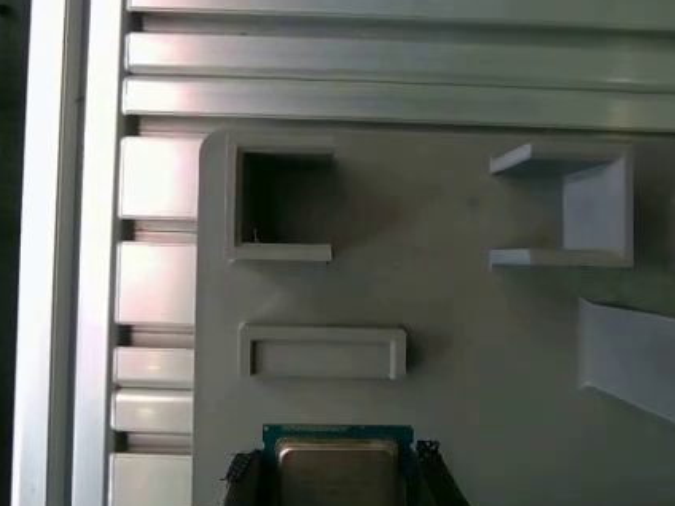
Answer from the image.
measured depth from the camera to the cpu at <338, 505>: 5.9 in
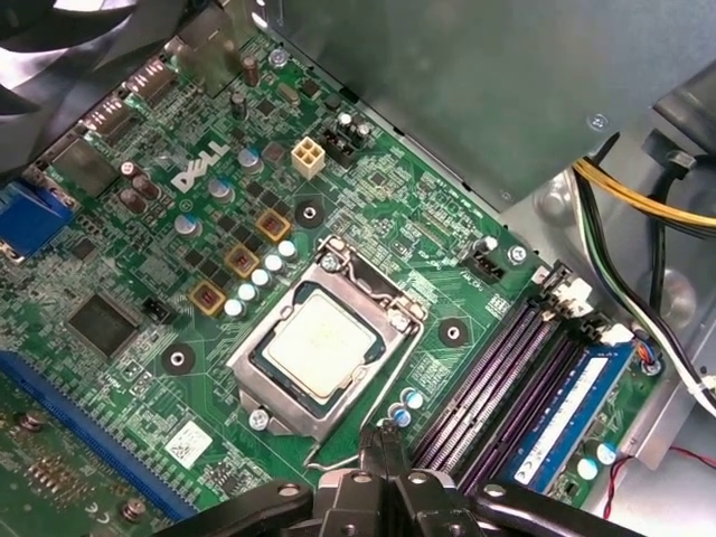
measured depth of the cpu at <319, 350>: 6.5 in
